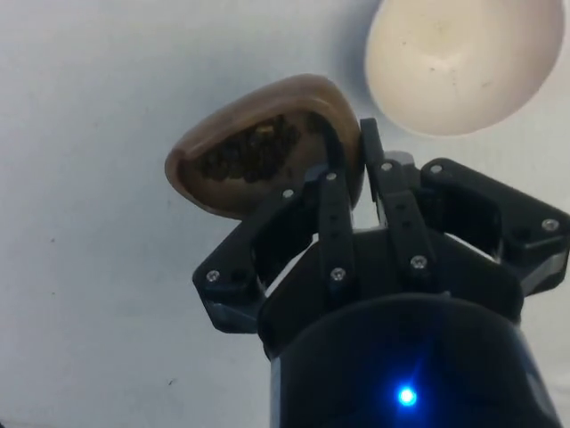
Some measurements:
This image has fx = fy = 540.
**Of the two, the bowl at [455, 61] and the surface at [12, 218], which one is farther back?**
The surface at [12, 218]

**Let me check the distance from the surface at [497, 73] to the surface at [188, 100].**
223 millimeters

